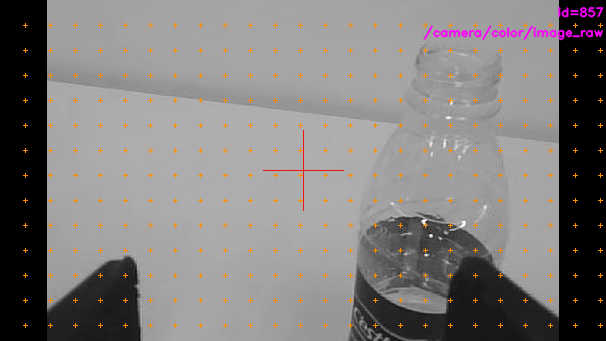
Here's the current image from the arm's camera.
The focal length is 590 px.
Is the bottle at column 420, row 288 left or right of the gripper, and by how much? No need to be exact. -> 2 inches to the right
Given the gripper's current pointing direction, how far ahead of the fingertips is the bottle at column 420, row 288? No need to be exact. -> ~3 inches
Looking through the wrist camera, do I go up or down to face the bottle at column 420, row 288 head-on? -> down
